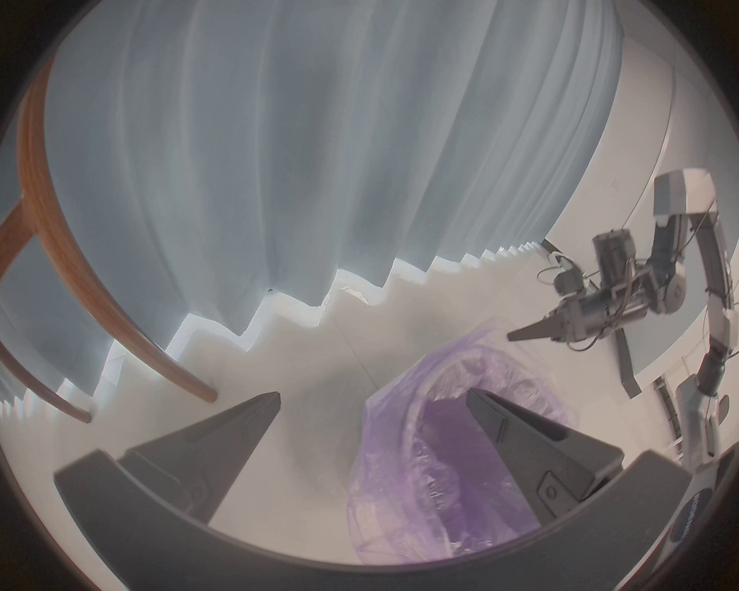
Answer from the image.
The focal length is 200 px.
Tell me the distance from the camera to pixel (197, 345). Use cm.
=> 36.0 cm
Please compute the straight-line distance between pixel (197, 345) and pixel (378, 141). Use cm.
=> 58.2 cm
Guess how far pixel (446, 234) is from the lens. Use cm.
=> 57.9 cm
How far from pixel (451, 241) is pixel (402, 446) in cm?
=> 73.3 cm
How far into the scene is pixel (378, 141), counting from the camera in cm?
=> 32.8 cm
What is the direct line distance between pixel (435, 225) and pixel (405, 347) in cm?
=> 37.0 cm
